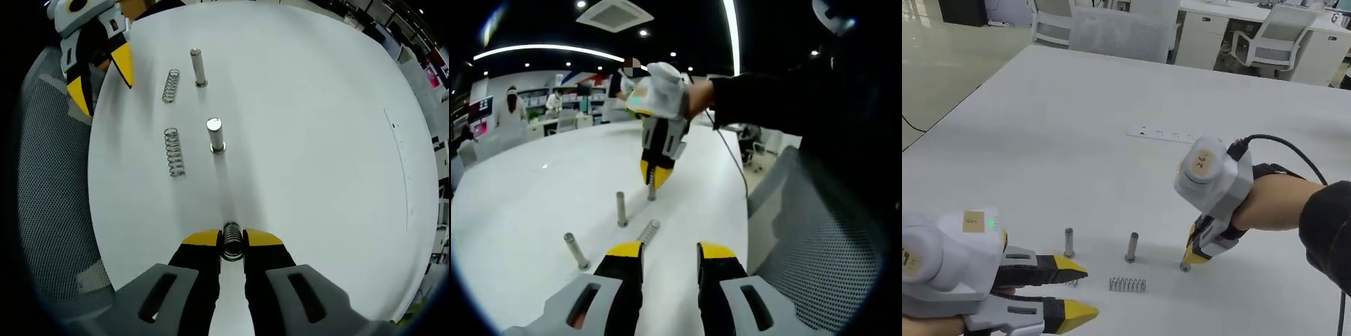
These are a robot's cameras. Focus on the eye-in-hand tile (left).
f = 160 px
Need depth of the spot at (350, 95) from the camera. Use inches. 7.3 in.
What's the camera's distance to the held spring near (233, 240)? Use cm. 11.0 cm.
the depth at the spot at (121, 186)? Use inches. 6.1 in.
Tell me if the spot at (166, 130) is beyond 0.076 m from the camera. Yes.
